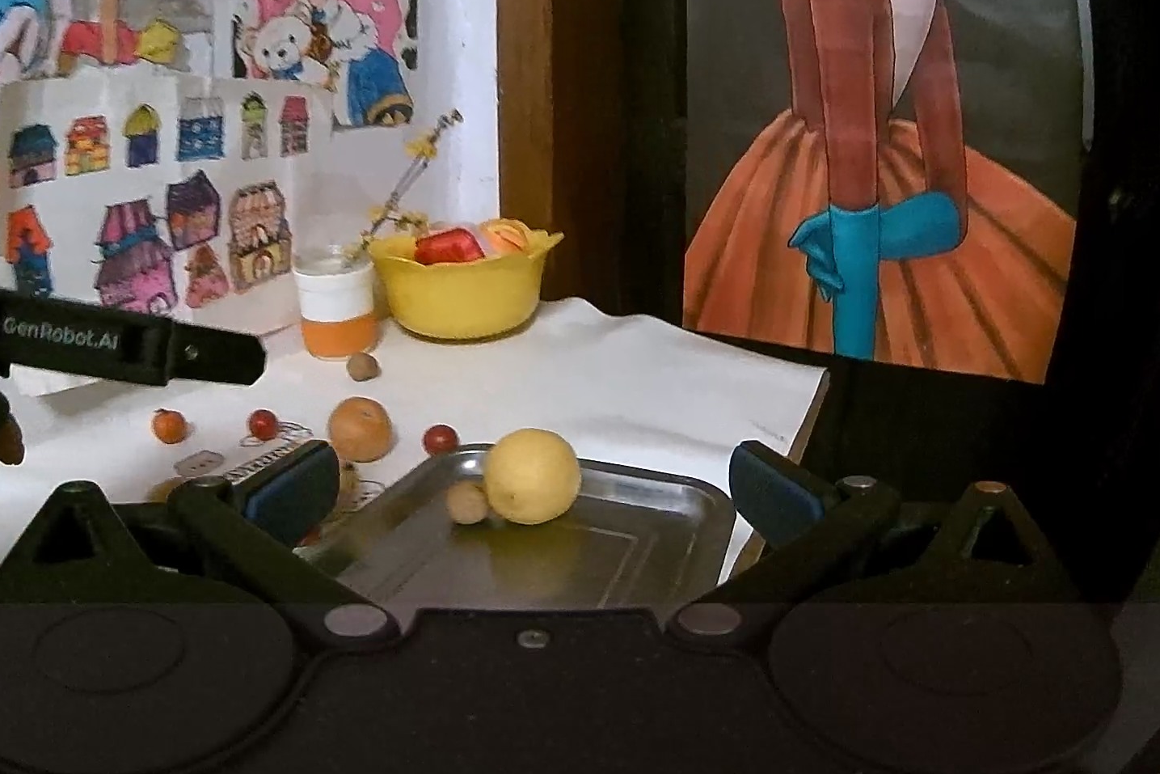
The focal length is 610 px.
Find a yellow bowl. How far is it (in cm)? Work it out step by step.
Position in the image: (493, 295)
Edge pixels: (384, 289), (539, 283)
Size in the image = √((539 − 384)² + (289 − 283)²) = 155 px
True size ≈ 16.4 cm
Distance = focal length × true size ÷ size in the image = 610 × 16.4 ÷ 155 = 64.5 cm
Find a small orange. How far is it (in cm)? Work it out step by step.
Position in the image: (358, 427)
Edge pixels: (327, 429), (393, 429)
Size in the image = 393 − 327 = 66 px
True size ≈ 4.7 cm
Distance = focal length × true size ÷ size in the image = 610 × 4.7 ÷ 66 = 43.4 cm
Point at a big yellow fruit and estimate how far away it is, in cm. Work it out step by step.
Position in the image: (529, 471)
Edge pixels: (483, 476), (580, 476)
Size in the image = 580 − 483 = 97 px
True size ≈ 5.5 cm
Distance = focal length × true size ÷ size in the image = 610 × 5.5 ÷ 97 = 34.6 cm
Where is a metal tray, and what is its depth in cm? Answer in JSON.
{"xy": [641, 540], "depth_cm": 32.2}
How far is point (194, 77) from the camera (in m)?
0.463
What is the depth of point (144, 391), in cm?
47.1
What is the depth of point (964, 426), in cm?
72.2
